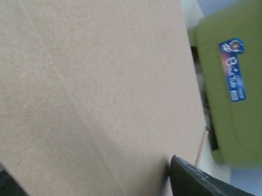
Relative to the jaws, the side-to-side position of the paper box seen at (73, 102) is 0.009m left.
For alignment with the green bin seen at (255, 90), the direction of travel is right.
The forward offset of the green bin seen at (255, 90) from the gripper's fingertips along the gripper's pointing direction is 0.284m.
